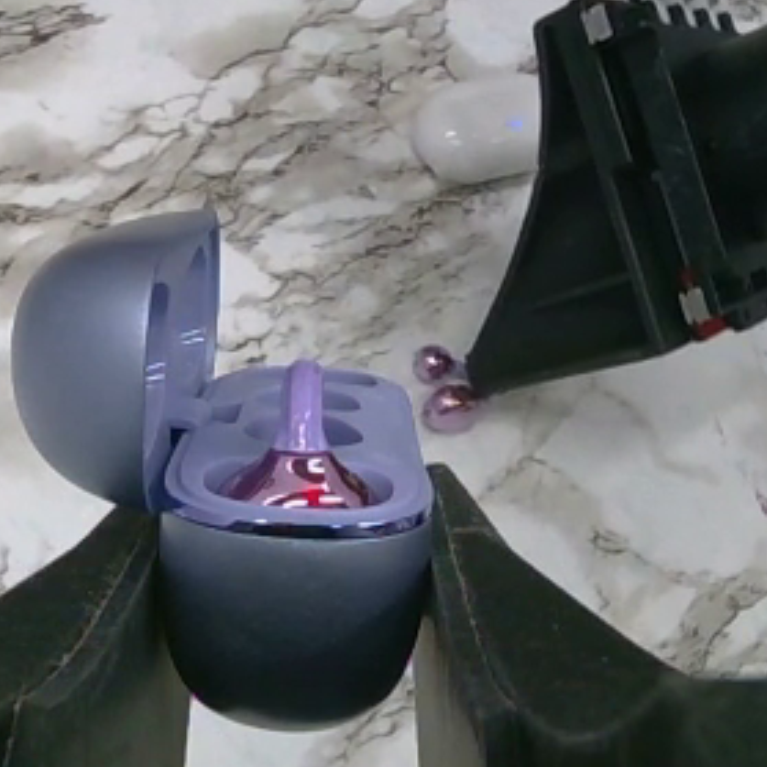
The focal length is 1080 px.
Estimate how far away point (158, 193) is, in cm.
37.2
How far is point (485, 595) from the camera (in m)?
0.10
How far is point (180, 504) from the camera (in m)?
0.11
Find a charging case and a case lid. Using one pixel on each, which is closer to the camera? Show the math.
Charging case: pixel (295, 608), depth ≈ 9.4 cm
Case lid: pixel (116, 314), depth ≈ 11.9 cm
Comparison: 9.4 < 11.9
Answer: charging case
